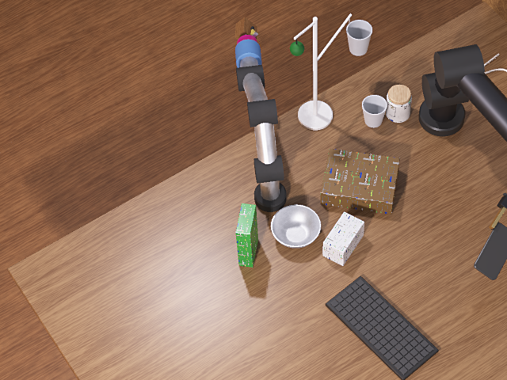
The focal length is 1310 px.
**Question:** How far into the scene is the box seen at 360,181, counting from the camera?
**Answer:** About 3.70 meters

**Question:** distance camera point 325,176
**Answer:** About 3.71 meters

**Question:** What is the distance between the camera and the cup seen at 359,36?
**Answer:** About 3.83 meters

**Question:** The jar seen at 398,103 and point 366,321: distance?
**Answer:** About 0.68 meters

**Question:** What distance is point 353,97 from the camera at?
**Answer:** About 3.94 meters

**Question:** Need depth of the jar seen at 398,103 from the camera.
**Answer:** About 3.80 meters

**Question:** Where along the depth axis is point 112,241, counting from the camera?
**Answer:** About 3.69 meters

